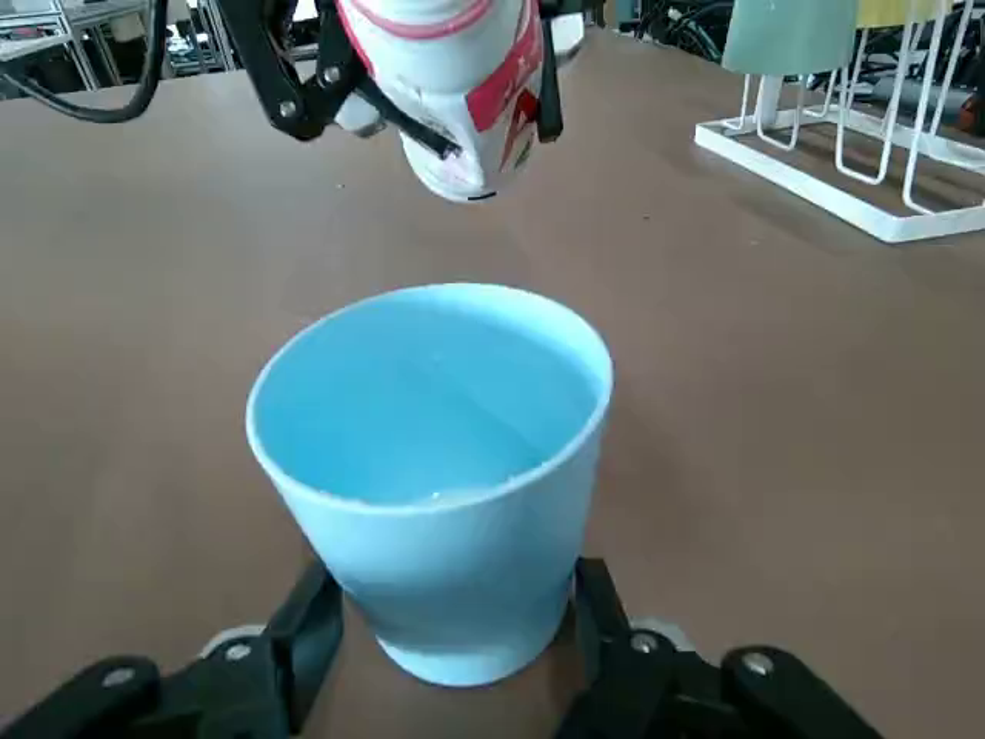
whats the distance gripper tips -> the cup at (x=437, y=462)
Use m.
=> 0.037 meters
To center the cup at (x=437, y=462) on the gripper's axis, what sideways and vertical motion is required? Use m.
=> left 0.009 meters and up 0.024 meters
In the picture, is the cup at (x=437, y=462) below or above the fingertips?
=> above
